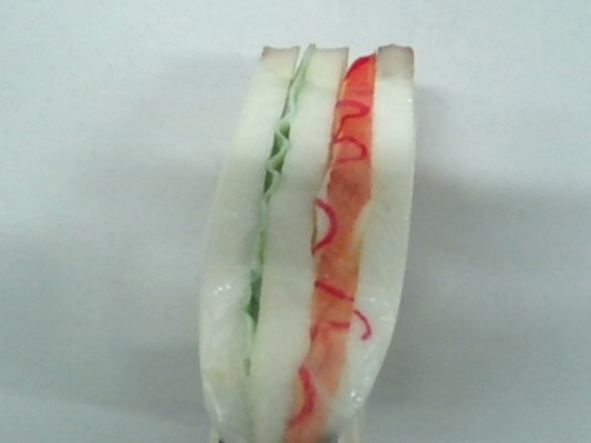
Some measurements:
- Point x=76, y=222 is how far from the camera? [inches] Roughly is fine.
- ~10 inches
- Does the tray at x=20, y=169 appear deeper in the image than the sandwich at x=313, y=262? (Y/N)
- Y
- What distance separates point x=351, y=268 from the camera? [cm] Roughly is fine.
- ~15 centimetres
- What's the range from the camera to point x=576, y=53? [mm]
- ~223 millimetres
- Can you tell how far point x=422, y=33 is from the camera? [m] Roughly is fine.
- ~0.22 metres
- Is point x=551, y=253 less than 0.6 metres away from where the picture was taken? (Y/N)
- Y
